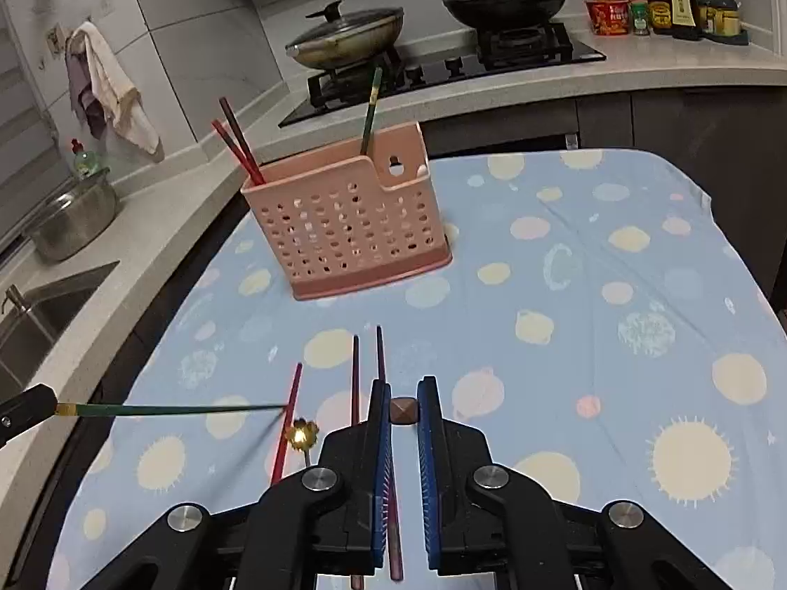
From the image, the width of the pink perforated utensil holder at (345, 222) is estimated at 17.7cm.
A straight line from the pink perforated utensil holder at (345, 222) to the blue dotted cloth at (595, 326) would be 25.4cm long.
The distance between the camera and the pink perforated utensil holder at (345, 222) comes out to 42.5cm.
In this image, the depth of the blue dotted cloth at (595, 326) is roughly 34.6cm.
